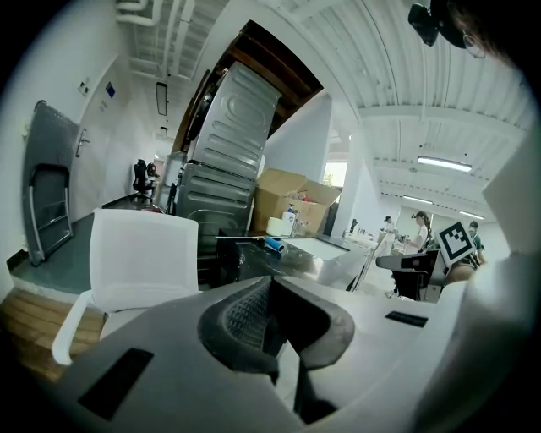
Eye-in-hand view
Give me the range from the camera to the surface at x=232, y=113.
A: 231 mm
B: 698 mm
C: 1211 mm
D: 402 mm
B
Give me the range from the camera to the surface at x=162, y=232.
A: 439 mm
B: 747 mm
A
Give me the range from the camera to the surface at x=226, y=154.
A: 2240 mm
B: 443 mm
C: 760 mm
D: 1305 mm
C
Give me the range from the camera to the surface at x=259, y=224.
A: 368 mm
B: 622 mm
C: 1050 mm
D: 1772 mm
C
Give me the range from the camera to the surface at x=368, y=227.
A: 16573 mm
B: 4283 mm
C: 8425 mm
B
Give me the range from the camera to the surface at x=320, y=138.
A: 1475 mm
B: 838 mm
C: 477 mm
A
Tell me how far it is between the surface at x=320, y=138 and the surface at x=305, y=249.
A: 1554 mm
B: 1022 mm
A
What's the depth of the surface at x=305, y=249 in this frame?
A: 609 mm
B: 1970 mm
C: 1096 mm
A
